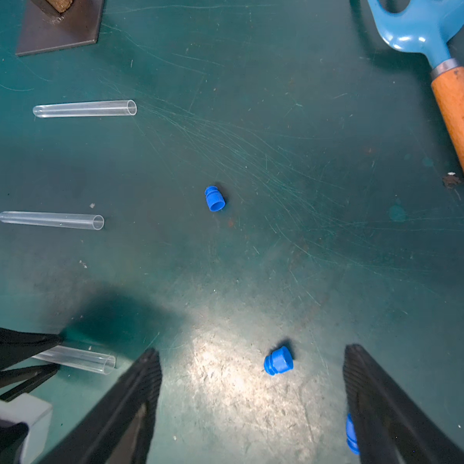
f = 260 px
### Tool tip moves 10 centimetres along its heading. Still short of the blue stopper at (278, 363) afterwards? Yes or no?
no

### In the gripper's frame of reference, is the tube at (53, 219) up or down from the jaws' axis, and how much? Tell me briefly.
It's 5.0 centimetres down.

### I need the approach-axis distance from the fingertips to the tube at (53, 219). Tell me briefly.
That'd be 20.5 centimetres.

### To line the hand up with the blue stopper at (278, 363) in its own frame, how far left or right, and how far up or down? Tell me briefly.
Shift 2.4 centimetres to the right and 10.0 centimetres down.

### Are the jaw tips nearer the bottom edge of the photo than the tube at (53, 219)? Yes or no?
Yes.

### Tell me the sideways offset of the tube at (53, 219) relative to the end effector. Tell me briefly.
Something like 22.7 centimetres to the left.

